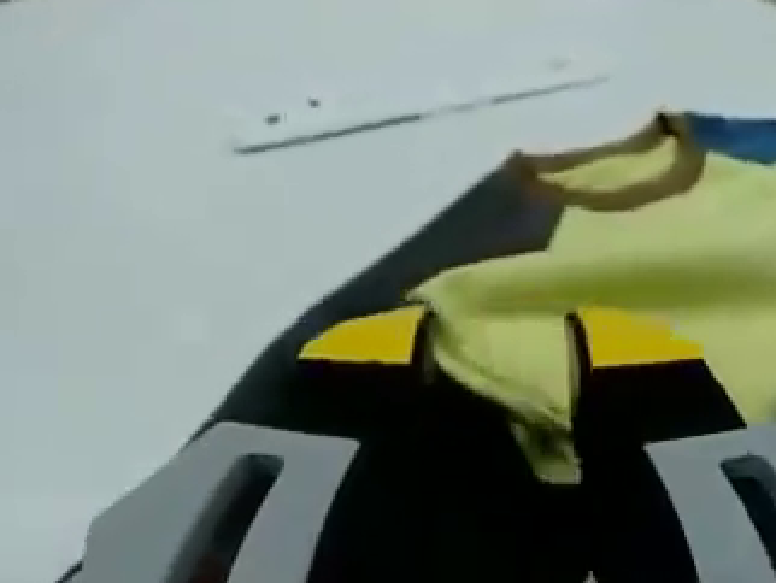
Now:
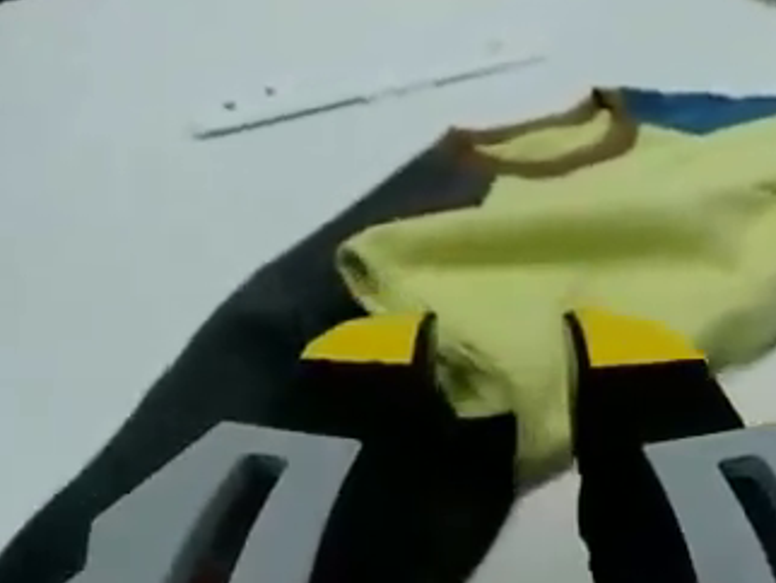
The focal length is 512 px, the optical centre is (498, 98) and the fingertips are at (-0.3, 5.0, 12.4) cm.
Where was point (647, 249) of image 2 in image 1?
[725, 293]
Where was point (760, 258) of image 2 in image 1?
out of view
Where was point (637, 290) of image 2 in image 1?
[716, 337]
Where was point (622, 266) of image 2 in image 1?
[701, 311]
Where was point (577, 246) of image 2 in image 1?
[653, 289]
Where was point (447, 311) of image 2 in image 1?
[520, 361]
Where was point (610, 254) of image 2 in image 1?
[687, 298]
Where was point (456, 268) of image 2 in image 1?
[531, 315]
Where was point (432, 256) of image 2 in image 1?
[507, 303]
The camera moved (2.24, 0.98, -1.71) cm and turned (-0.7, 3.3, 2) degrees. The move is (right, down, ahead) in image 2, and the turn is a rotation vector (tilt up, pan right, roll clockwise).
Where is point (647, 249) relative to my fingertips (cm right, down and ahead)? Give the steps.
Same point in image 1: (725, 293)
Lens distortion: too large to triangulate
Depth by eye ≈ 20.3 cm
Right of the camera ≈ 6.3 cm
Down from the camera ≈ 6.4 cm
From the fingertips = (right, down, depth) - fingertips = (6.3, 6.4, 20.3) - (-0.3, 5.0, 12.4) = (6.6, 1.4, 7.9) cm
Would the fingertips close on that exact spot? no
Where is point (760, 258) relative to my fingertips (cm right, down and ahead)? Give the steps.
Same point in image 1: out of view, so can't triangulate
Depth by eye ≈ 19.8 cm
Right of the camera ≈ 11.7 cm
Down from the camera ≈ 7.1 cm
From the fingertips = (right, down, depth) - fingertips = (11.7, 7.1, 19.8) - (-0.3, 5.0, 12.4) = (12.0, 2.1, 7.4) cm
Would the fingertips close on that exact spot? no
